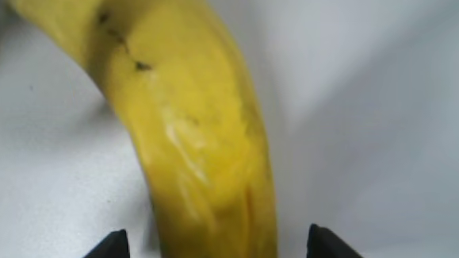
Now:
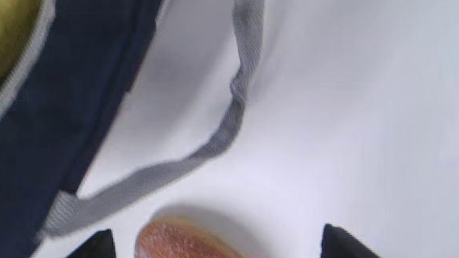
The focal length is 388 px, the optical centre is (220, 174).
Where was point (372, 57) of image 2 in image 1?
[414, 84]
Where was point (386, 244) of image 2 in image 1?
out of view
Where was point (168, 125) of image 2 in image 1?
out of view
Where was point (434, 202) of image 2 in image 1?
out of view
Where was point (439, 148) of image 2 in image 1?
out of view
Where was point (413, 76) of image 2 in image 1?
out of view
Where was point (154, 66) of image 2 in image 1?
out of view
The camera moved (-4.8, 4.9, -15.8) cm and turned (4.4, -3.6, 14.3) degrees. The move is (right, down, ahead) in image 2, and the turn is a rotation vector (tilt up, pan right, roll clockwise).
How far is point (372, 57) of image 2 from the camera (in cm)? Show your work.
Same point in image 1: (414, 84)
Lens distortion: small
Corrected for the turn = (414, 84) rotated by (-4.4, 3.6, -14.3) degrees = (416, 64)
Disparity in x = 416 − 372 = 44 px
Pixels from centre = 416 − 220 = 196 px
Depth = (focal length × move right − pixels from centre × move ahead) ÷ disparity = (388 × (-4.8) − 196 × (-15.8)) ÷ 44 = (-1862.4 − (-3096.8)) ÷ 44 = 1234.4 ÷ 44 = 28.1 cm
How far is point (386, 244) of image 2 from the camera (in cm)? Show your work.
Same point in image 1: out of view, so can't triangulate
Depth by eye ≈ 29.7 cm
